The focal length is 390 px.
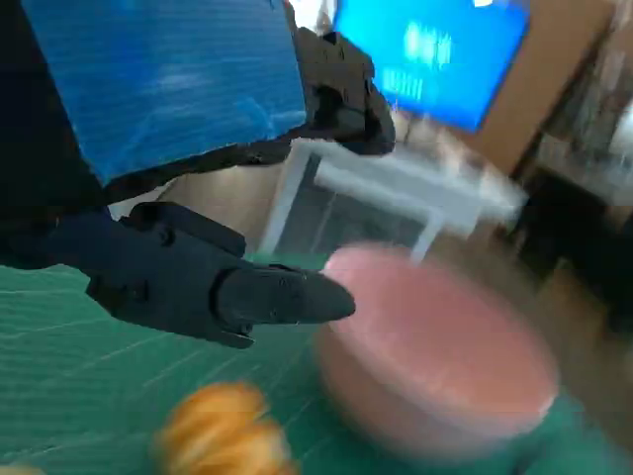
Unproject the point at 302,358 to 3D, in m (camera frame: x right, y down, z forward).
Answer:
(-0.012, 0.110, 0.361)

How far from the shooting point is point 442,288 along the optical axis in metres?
0.407

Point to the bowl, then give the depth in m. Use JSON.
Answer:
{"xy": [445, 356], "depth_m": 0.379}

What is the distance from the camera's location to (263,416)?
29.1 centimetres

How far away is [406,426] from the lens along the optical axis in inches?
10.29

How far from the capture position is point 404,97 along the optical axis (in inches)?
43.21

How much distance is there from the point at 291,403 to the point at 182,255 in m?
0.263

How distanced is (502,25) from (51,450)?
1219 mm

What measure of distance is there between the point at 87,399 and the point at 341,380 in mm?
172

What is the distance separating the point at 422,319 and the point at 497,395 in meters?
0.104

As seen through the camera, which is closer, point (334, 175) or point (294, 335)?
point (294, 335)

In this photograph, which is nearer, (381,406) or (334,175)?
(381,406)

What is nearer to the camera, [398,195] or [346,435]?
[346,435]

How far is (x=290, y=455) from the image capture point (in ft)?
0.890

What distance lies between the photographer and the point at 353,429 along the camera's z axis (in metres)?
0.312

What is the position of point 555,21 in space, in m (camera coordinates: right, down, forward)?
(1.710, -1.558, 2.734)

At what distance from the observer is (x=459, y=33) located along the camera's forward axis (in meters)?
1.013

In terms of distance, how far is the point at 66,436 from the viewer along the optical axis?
0.225 meters
